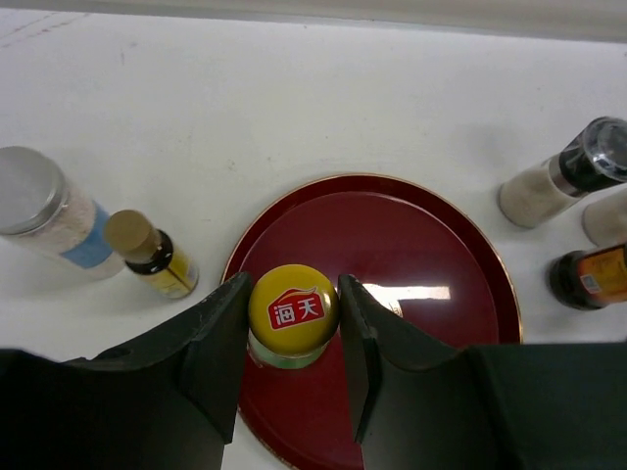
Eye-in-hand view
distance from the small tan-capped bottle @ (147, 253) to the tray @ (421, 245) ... 28.6 cm.
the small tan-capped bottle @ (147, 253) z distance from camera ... 25.1 cm.
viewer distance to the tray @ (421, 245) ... 41.9 cm.
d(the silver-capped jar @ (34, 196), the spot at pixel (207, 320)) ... 21.2 cm.
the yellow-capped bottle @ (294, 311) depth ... 13.0 cm.
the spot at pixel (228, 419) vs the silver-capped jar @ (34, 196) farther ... The silver-capped jar @ (34, 196).
